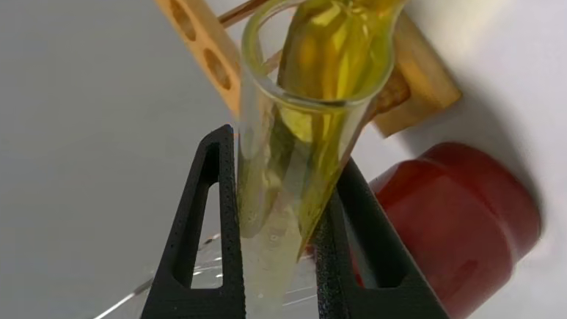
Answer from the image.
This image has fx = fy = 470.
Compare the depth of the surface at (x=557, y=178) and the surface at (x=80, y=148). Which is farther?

surface at (x=80, y=148)

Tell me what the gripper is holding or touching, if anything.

The gripper is holding a clear tube between its black fingers.

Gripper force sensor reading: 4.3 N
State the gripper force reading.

The gripper force reading is 4.3 N.

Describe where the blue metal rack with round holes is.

The rack with round holes is made of light brown wood rather than blue metal, and it is behind the clear tube near the top of the photo.

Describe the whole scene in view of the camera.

Two black gripper fingers are around a clear tube, with a shiny yellow, transparent material at its open end. Behind it are a wooden rack with round holes and a dark red, rounded object on a pale surface. A thin, light-coloured rod and some clear, glassy edges show near the bottom left.

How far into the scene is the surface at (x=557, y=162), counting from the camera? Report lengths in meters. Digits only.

0.210

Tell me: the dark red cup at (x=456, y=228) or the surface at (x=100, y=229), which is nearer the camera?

dark red cup at (x=456, y=228)

